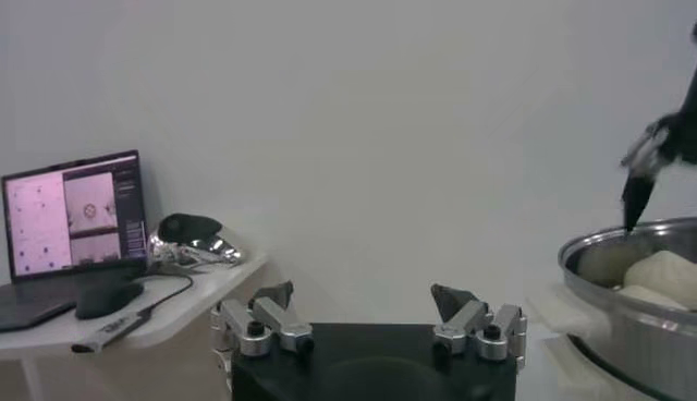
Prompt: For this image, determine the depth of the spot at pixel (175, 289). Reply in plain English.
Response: Depth: 58.0 cm.

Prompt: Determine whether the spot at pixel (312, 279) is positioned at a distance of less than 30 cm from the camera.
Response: No.

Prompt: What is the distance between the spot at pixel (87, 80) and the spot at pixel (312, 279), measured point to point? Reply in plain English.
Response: roughly 65.7 cm

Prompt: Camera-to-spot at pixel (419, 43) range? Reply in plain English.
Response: Roughly 66.3 cm.

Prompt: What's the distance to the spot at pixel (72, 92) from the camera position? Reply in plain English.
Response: I'd say 78.8 cm.

